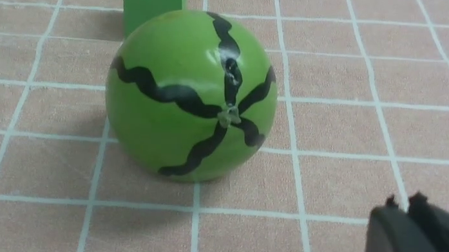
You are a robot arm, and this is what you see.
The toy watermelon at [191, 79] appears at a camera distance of 0.229 metres.
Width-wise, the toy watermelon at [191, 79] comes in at 0.072 metres.
